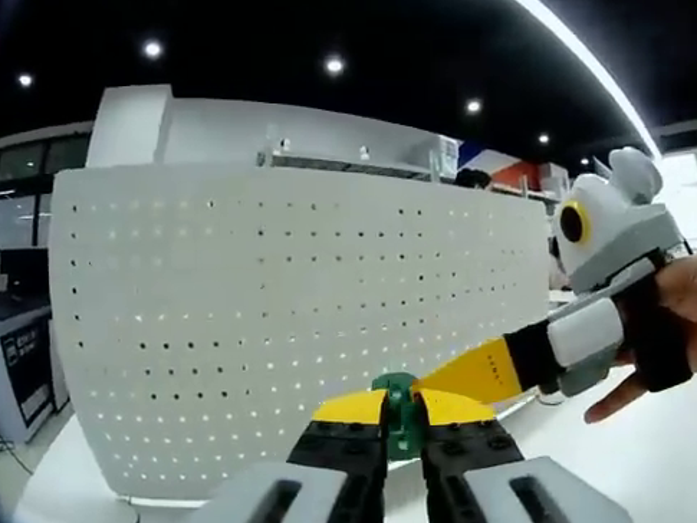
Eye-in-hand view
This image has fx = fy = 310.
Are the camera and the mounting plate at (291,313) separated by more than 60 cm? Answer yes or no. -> no
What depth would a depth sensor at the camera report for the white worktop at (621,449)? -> 22.2 cm, roughly.
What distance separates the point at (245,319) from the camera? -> Estimated at 27.4 cm.
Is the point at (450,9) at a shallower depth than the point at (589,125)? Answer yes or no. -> yes
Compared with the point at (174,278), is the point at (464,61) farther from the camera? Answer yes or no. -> yes
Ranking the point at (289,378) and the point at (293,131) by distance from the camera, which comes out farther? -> Probably the point at (293,131).
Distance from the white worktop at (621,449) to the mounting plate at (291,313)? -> My estimate is 46.7 cm.
